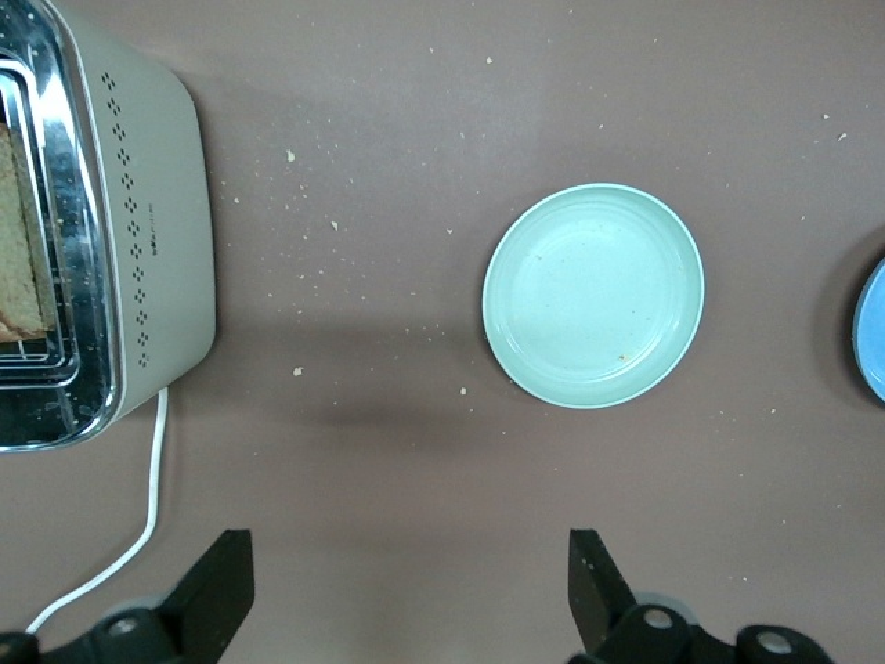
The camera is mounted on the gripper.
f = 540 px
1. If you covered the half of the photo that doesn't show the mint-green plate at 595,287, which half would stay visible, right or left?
right
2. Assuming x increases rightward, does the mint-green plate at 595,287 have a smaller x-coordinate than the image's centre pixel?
no
